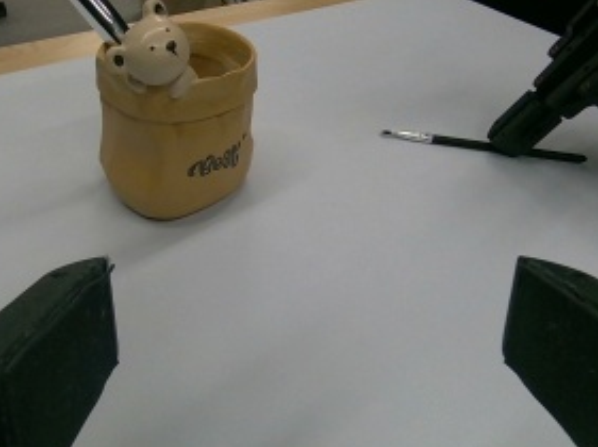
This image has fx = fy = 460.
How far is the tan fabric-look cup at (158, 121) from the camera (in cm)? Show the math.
True span ≈ 7.4 cm
Opposite edges: (103, 124), (250, 117)
Span in pixels = √((250 - 103)² + (124 - 117)²) = 147 px
Distance from the camera = focal length · true span / span in pixels = 460 · 7.4 / 147 = 23.2 cm
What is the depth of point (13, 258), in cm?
22.5
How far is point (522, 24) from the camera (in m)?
0.528
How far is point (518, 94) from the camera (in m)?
0.401
